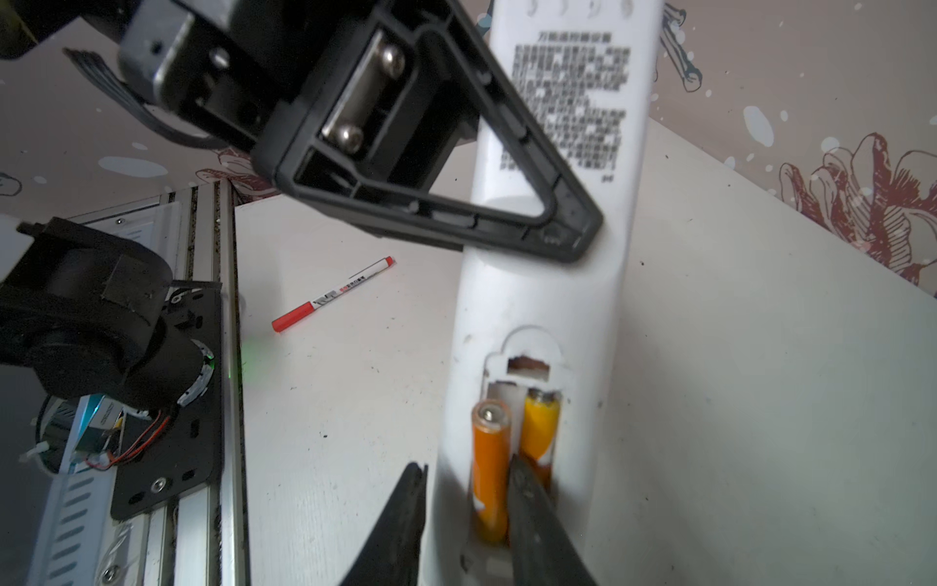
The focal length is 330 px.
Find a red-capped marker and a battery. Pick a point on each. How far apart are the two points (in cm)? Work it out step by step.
Red-capped marker: pixel (359, 277), depth ≈ 38.0 cm
Battery: pixel (489, 413), depth ≈ 8.5 cm
Difference across the image ≈ 13.7 cm
Depth difference = 38.0 - 8.5 = 29.5 cm
Distance = √(difference across the image² + depth difference²) = √(13.7² + 29.5²) = 32.5 cm
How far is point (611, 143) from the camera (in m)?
0.092
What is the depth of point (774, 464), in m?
0.268
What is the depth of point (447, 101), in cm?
10.2
